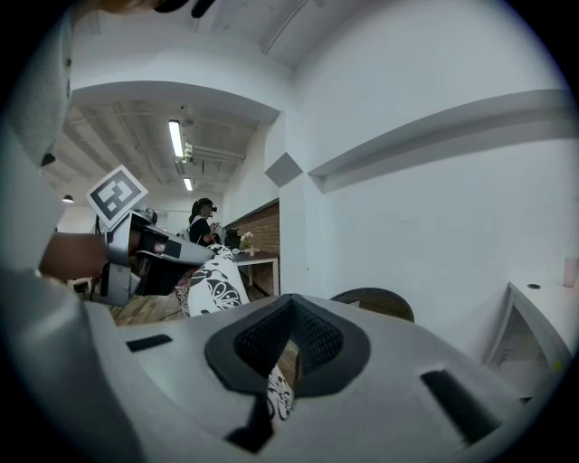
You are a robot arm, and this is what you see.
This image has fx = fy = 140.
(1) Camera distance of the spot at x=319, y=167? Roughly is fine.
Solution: 92 centimetres
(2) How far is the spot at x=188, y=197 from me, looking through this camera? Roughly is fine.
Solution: 495 centimetres
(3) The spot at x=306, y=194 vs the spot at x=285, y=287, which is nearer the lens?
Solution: the spot at x=306, y=194
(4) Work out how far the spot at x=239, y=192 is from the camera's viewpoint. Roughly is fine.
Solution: 306 centimetres
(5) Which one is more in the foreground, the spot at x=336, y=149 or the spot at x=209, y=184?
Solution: the spot at x=336, y=149
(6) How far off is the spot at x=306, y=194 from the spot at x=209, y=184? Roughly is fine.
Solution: 505 centimetres
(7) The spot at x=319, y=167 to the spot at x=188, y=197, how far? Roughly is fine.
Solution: 615 centimetres
